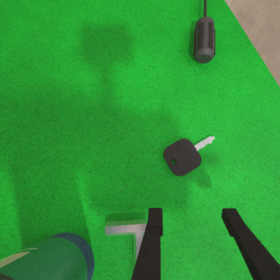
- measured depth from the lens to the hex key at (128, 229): 126 mm.
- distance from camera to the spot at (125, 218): 136 mm.
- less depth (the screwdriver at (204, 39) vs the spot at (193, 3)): The screwdriver at (204, 39).
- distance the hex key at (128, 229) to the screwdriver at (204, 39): 176 mm.
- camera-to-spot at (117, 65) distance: 175 mm.
